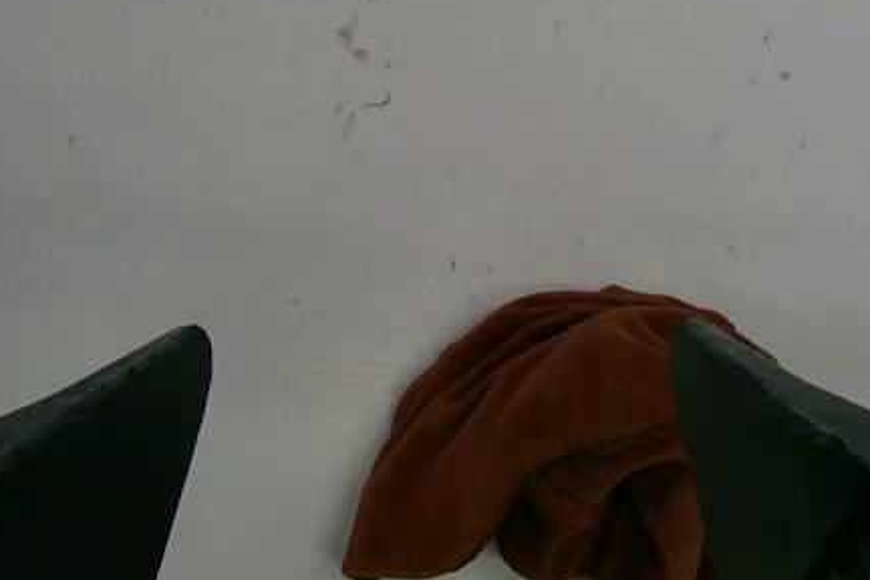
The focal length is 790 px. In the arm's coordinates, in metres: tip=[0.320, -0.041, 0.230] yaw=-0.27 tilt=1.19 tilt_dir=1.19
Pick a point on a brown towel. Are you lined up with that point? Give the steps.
Brown towel: at (536, 444)
Going straight down, the gripper lands at: (327, 412)
Gap right in the picture ≈ 0.074 m
Gap up in the picture ≈ -0.015 m
Picture right, in the arm's axes = (cos(yaw), sin(yaw)) = (cos(-0.27), sin(-0.27)) = (0.964, -0.267)
Picture up, in the arm's axes = (-sin(yaw), cos(yaw)) = (0.267, 0.964)
Move = gap right · picture right + gap up · picture up = 0.074 · (0.964, -0.267) + (-0.015) · (0.267, 0.964) = (0.067, -0.034) m
Goal = tip + move = (0.320, -0.041) + (0.067, -0.034) = (0.387, -0.075) m
Distance to move = √(0.067² + (-0.034)²) = 0.075 m
Lined up (within 0.02 m)? 0.075 ≥ 0.02, so no
